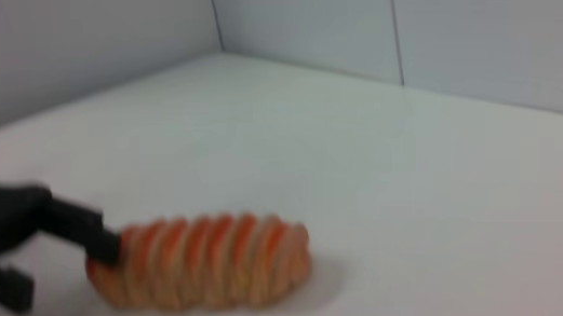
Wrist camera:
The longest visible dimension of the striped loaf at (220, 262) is 5.7 in.
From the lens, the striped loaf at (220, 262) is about 15.4 in away.
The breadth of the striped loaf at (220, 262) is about 2.1 in.
